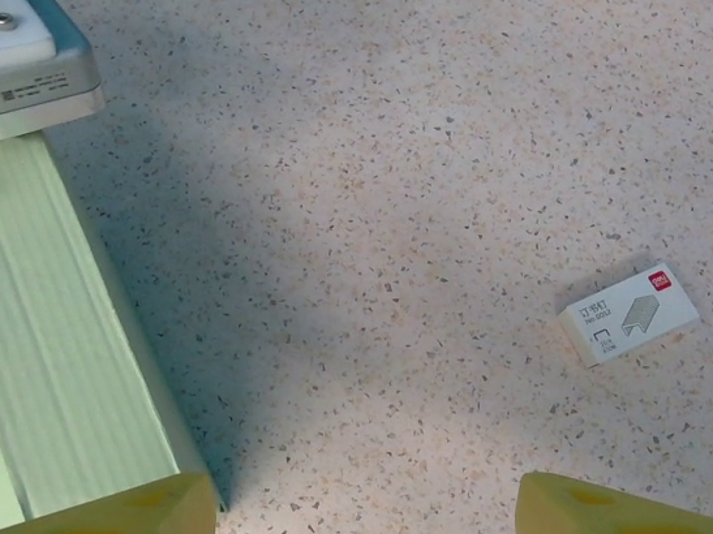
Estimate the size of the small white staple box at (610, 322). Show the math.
Real span ≈ 5.7 cm
Edges: (571, 341), (682, 290)
Apparent span = √((682 − 571)² + (341 − 290)²) = 122 px
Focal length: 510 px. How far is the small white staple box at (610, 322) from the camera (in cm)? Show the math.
Depth = focal length × real span ÷ apparent span = 510 × 5.7 ÷ 122 = 23.8 cm
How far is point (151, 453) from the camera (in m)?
0.144
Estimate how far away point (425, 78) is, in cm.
29.5
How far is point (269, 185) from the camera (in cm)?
27.9
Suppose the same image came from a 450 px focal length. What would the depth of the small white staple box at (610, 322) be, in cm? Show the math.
Depth = focal length × real span ÷ apparent span = 450 × 5.7 ÷ 122 = 21.0 cm
